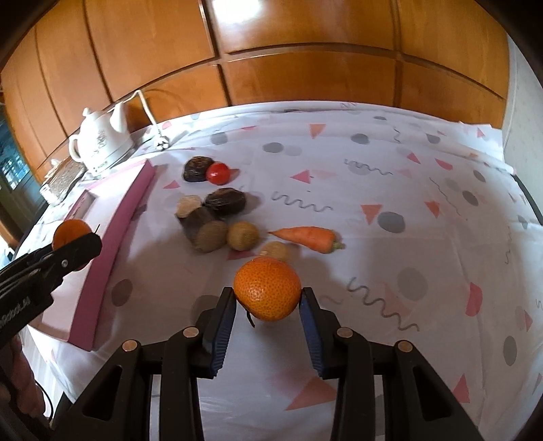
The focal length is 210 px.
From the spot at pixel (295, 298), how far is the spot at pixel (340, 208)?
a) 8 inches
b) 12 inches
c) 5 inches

c

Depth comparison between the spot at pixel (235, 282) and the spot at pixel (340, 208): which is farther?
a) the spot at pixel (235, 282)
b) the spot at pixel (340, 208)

b

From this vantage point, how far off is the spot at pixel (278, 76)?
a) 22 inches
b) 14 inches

b

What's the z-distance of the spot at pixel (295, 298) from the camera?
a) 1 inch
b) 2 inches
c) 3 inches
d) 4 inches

d

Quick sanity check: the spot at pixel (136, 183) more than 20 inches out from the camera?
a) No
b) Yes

a

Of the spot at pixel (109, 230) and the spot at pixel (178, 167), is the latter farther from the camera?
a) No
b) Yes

b

